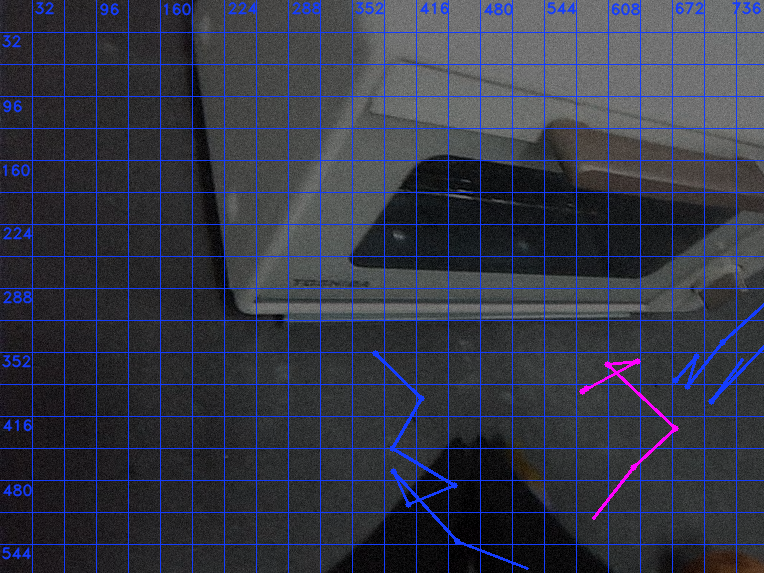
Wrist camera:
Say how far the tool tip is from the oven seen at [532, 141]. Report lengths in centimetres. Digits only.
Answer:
17.2
